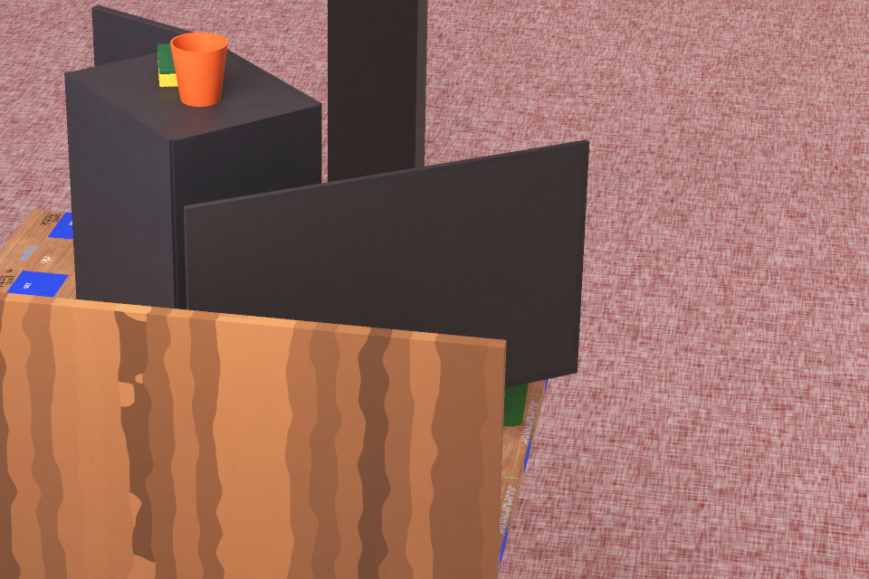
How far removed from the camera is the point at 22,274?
146.15 inches

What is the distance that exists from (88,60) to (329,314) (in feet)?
11.639

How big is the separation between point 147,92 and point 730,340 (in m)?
2.171

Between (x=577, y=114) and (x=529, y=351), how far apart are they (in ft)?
9.882

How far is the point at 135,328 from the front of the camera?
2.837m

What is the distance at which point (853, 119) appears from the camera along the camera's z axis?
242.64 inches

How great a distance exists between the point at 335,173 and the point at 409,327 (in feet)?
7.955

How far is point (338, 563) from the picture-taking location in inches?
115.60

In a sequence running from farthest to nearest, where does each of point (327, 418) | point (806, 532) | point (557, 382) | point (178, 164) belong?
point (557, 382)
point (806, 532)
point (178, 164)
point (327, 418)

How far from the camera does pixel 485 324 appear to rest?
315.4 centimetres

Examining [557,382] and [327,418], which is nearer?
[327,418]

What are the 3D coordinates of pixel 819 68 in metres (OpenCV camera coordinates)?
(1.050, -0.603, 6.491)

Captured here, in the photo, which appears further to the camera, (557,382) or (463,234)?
(557,382)

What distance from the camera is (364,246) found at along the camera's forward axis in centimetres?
302.3

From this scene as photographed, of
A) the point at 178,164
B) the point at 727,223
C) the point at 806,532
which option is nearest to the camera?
the point at 178,164

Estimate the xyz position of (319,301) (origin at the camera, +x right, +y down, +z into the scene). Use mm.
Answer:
(-146, 16, 3029)

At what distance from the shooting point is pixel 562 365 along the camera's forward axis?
3.238 m

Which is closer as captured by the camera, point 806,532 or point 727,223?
point 806,532

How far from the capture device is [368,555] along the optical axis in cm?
292.4

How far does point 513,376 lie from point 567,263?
6.79 inches

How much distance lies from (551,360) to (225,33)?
358.3 cm

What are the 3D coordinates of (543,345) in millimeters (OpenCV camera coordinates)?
(147, 75, 3210)

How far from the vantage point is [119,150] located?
3.137m
